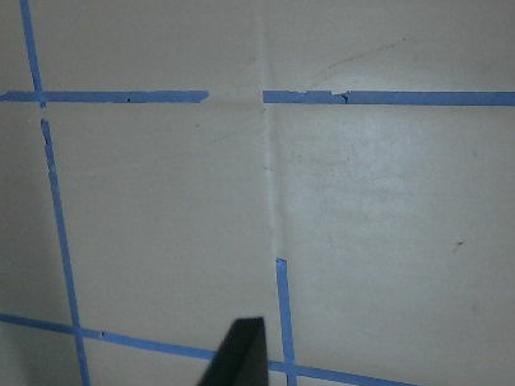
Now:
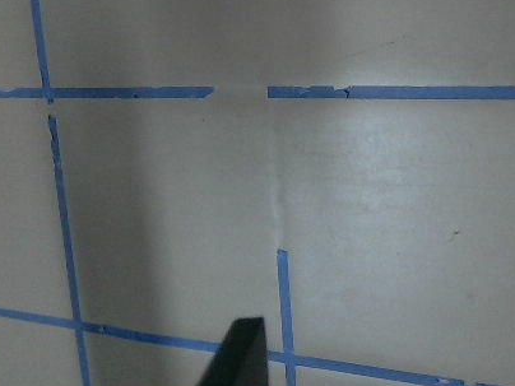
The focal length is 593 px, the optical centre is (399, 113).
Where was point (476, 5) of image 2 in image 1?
[479, 7]
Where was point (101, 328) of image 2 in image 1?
[100, 334]
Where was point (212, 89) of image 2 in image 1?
[206, 94]
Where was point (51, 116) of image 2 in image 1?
[44, 120]
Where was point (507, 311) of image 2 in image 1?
[514, 324]
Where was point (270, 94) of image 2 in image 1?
[266, 99]
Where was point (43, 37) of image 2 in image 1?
[34, 39]
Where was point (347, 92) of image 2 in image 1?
[345, 97]
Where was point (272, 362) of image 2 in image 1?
[272, 371]
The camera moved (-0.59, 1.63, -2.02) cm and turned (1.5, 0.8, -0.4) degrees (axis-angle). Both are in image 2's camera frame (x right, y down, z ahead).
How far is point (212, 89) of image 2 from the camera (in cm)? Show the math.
Match in image 1: (206, 94)
Lens distortion: small
Without the rotation = (206, 94) rotated by (-1.5, -0.8, 0.4) degrees = (197, 108)
Shift in y = 108 − 89 = 19 px
Pixels from centre = 108 − 113 = -5 px
Depth = (focal length × move down − pixels from centre × move ahead) ÷ shift = (593 × 1.63 − (-5) × (-2.02)) ÷ 19 = (966.59 − 10.1) ÷ 19 = 956.49 ÷ 19 = 50.3 cm
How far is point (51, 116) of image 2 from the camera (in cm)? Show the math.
Match in image 1: (44, 120)
Lens distortion: small
Without the rotation = (44, 120) rotated by (-1.5, -0.8, 0.4) degrees = (32, 133)
Shift in x = 32 − 51 = -19 px
Pixels from centre = 32 − 399 = -367 px
Depth = (focal length × move right − pixels from centre × move ahead) ÷ shift = (593 × (-0.59) − (-367) × (-2.02)) ÷ (-19) = (-349.87 − 741.34) ÷ (-19) = -1091.21 ÷ (-19) = 57.4 cm
